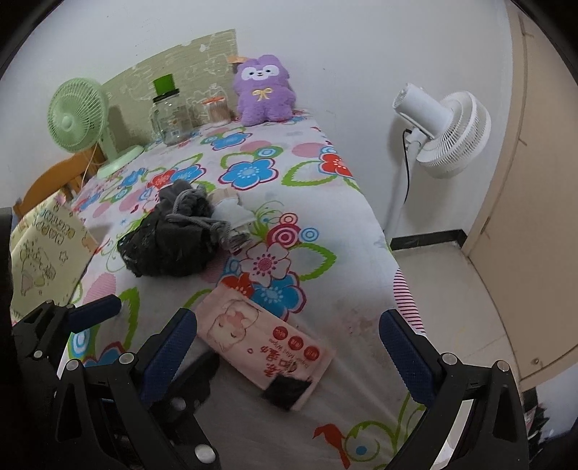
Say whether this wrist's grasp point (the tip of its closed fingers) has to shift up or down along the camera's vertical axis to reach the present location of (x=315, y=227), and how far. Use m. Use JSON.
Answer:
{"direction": "up", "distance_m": 0.054}

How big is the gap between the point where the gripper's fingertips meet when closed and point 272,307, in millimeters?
17

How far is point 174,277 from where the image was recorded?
169 mm

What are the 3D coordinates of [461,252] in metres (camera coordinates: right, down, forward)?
(0.996, 0.025, 0.981)

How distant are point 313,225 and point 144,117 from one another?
2.245 ft

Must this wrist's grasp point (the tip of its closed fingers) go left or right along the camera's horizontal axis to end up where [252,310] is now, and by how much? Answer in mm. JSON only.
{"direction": "left", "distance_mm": 23}

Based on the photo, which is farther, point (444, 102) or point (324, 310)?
point (444, 102)

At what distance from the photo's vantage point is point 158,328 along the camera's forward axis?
0.137m

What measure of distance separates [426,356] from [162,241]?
18.2 centimetres

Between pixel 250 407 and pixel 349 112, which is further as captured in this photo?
pixel 349 112

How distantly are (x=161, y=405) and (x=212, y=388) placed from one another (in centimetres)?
4.6

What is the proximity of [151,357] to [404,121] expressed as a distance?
812 mm

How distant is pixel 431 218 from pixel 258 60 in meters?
0.980

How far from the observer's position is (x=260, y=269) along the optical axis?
0.543 feet

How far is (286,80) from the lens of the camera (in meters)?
0.428

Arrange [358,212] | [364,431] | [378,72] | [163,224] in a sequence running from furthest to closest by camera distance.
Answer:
[378,72], [358,212], [163,224], [364,431]

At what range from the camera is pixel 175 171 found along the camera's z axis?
1.087ft

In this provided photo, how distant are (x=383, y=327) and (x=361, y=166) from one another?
2.328 feet

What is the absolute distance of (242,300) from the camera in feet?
0.477

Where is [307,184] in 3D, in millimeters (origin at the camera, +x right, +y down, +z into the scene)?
(23, -70, 239)

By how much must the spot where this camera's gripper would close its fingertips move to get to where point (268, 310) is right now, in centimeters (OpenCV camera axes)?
(-1.3, 0.4, 1.2)

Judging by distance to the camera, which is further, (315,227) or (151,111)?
(151,111)

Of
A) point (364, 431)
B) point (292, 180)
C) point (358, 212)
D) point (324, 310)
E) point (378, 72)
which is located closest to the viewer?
point (364, 431)

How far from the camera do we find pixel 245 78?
408 mm

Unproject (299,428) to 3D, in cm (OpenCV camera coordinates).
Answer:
(0.7, 9.4, 8.8)

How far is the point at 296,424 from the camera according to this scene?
0.090 metres

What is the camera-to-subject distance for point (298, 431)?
0.285 ft
